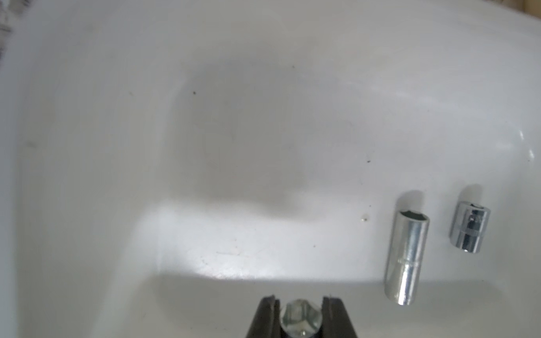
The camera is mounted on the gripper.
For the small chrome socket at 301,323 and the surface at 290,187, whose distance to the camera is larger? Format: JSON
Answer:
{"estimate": "surface at 290,187"}
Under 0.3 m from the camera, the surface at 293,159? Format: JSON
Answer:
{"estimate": true}
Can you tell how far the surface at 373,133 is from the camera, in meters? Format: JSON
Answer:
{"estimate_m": 0.133}
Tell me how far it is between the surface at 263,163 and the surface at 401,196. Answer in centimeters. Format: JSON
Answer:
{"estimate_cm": 8.0}
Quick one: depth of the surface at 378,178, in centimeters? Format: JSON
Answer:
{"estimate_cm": 14.0}
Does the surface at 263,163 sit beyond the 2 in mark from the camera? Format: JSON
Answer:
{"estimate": true}
